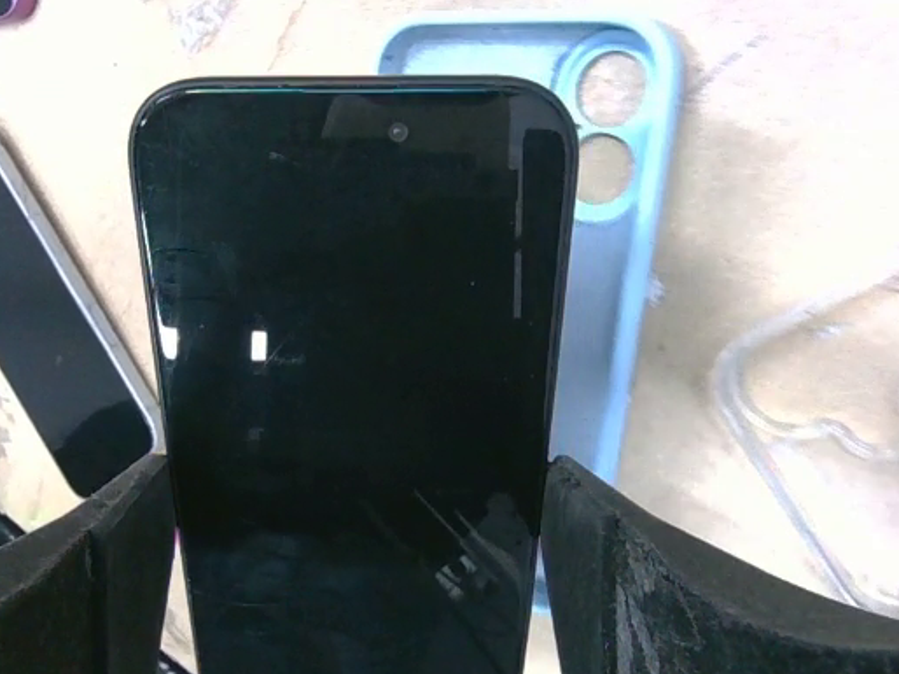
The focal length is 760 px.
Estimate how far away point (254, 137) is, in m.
0.12
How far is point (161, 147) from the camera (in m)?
0.12
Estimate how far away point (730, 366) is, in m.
0.18
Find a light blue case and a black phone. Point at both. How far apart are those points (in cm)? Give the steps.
Light blue case: at (543, 48), depth ≈ 17.9 cm
Black phone: at (357, 202), depth ≈ 12.1 cm
Offset across the image ≈ 6.7 cm
Depth offset = 17.9 − 12.1 = 5.8 cm
Straight-line distance = √(offset across the image² + depth offset²) = √(6.7² + 5.8²) = 8.9 cm
